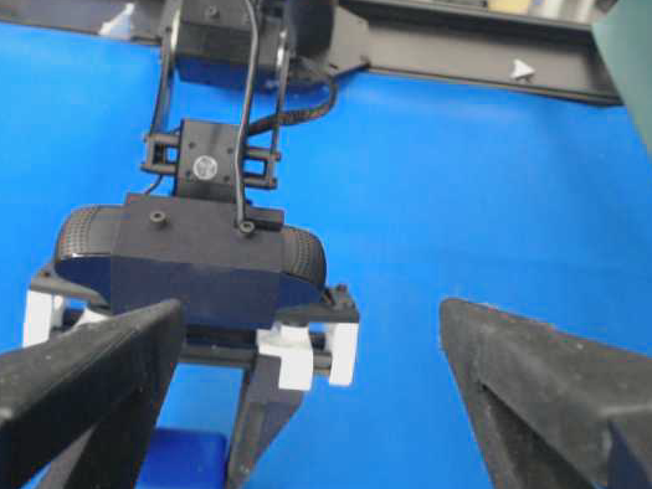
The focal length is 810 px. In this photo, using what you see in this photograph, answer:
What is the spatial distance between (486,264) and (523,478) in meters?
0.48

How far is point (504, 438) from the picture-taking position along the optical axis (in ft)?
0.41

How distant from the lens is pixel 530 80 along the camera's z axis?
0.81 meters

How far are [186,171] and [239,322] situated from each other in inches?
2.61

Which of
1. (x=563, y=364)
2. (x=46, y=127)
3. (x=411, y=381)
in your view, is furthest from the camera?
(x=46, y=127)

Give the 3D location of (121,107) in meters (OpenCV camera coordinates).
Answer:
(-0.168, -0.113, 0.667)

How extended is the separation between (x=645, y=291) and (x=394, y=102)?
0.914ft

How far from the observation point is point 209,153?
12.44 inches

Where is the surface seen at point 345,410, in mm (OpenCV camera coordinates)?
(12, 97, 471)

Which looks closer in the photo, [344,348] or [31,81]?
[344,348]

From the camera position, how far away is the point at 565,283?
0.59m

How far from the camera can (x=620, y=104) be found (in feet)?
2.63

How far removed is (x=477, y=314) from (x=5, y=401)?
3.01 inches

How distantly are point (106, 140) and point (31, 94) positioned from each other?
0.08 m

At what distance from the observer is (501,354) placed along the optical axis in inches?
4.77

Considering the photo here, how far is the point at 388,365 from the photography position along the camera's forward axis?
1.651 ft

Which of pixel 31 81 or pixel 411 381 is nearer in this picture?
pixel 411 381

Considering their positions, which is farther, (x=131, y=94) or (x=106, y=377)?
(x=131, y=94)

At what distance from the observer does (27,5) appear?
2.551 ft

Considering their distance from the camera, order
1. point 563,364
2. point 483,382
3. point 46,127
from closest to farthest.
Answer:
point 563,364, point 483,382, point 46,127

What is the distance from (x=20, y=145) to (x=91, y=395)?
545 mm

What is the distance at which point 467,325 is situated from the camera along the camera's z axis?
138 millimetres

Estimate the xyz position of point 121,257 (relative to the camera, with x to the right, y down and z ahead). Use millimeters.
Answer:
(-68, 4, 268)
